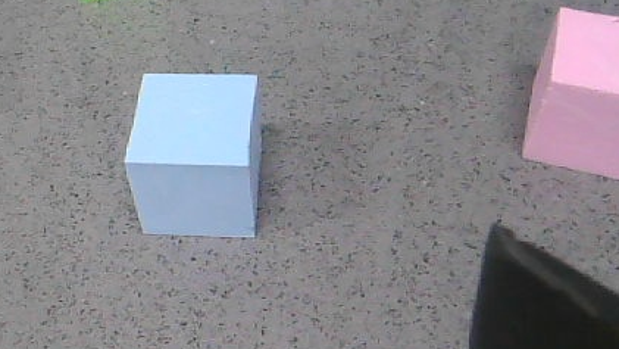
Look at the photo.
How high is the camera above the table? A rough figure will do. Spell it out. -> three hundred sixteen millimetres
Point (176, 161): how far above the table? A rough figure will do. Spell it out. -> sixty-one millimetres
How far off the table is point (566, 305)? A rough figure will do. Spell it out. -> two hundred forty millimetres
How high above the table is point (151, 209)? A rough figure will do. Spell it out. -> twenty-three millimetres
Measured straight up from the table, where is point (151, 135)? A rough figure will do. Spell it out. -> sixty-one millimetres
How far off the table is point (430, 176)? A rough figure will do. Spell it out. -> zero millimetres
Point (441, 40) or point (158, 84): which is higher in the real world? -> point (158, 84)
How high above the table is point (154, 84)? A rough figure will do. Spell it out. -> sixty-one millimetres
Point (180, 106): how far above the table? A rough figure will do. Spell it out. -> sixty-one millimetres
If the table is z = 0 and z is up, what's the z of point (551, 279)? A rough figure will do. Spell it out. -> two hundred thirty-nine millimetres
